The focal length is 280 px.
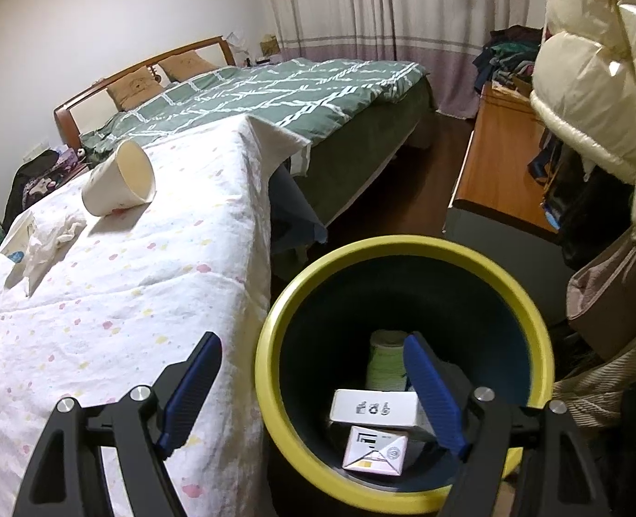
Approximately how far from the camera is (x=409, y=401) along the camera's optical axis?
0.665 feet

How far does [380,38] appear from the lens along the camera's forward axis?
2120 millimetres

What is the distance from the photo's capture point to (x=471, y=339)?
0.260 meters

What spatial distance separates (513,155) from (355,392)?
76.2 cm

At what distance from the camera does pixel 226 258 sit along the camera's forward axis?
0.206m

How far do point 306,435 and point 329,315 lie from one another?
118mm

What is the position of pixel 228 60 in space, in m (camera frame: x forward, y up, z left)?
(2.428, 2.172, 0.962)

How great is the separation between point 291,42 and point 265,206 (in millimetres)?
3269

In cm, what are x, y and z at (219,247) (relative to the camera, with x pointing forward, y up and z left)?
(21.0, 0.8, 7.6)

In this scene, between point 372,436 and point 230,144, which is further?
point 230,144

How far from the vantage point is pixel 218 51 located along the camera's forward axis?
2.278m

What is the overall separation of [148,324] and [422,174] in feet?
5.890

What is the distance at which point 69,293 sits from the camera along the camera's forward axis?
0.647ft

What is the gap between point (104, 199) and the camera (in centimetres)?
24.8

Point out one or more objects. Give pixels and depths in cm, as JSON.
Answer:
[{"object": "yellow-rimmed bin", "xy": [400, 499], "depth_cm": 11.4}]

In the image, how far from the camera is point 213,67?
212.4 centimetres

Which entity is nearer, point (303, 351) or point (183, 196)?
point (303, 351)

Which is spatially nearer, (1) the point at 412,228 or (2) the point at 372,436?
(2) the point at 372,436
